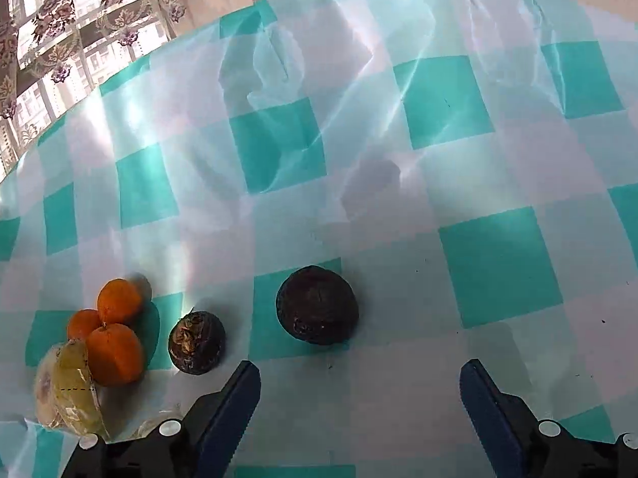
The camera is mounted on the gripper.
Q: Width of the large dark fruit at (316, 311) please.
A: 1.6 inches.
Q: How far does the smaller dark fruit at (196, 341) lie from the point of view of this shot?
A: 5.8 inches.
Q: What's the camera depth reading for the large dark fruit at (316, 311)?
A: 5.6 inches.
